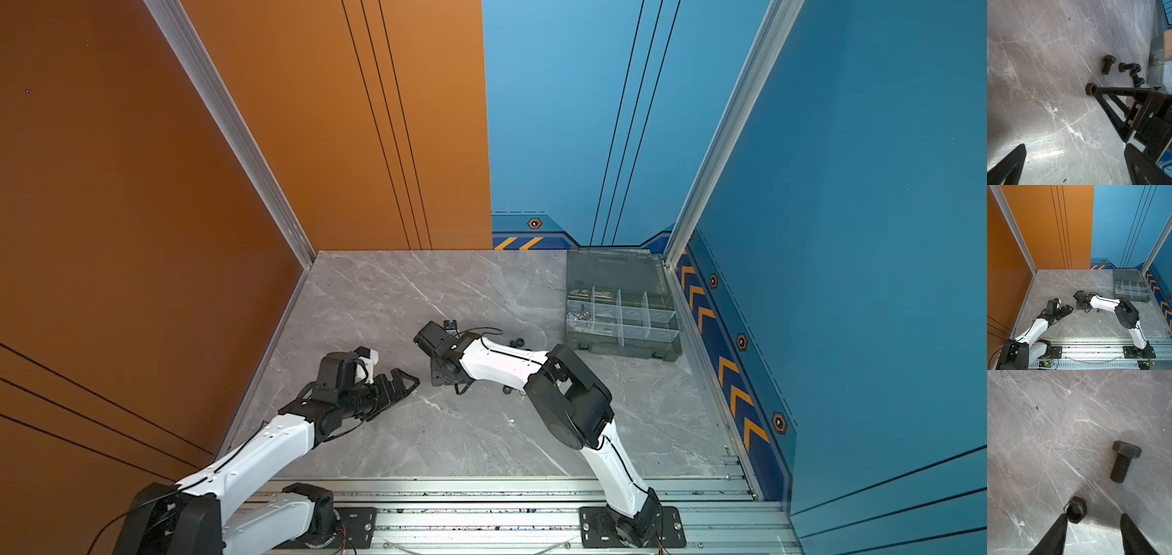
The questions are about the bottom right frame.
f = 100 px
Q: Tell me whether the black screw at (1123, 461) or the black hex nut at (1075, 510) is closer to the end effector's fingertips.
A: The black hex nut
